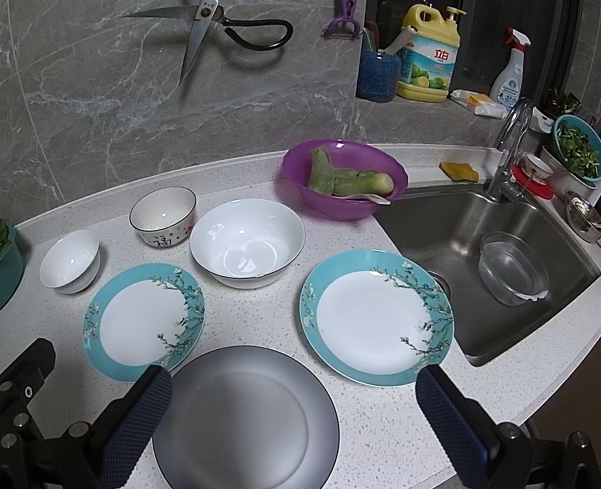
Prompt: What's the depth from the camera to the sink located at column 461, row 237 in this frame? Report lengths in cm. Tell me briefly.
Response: It's about 77.5 cm away.

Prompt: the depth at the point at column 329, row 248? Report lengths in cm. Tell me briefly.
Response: It's 46.4 cm away.

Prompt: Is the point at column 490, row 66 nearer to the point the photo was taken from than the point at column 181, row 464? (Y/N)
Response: N

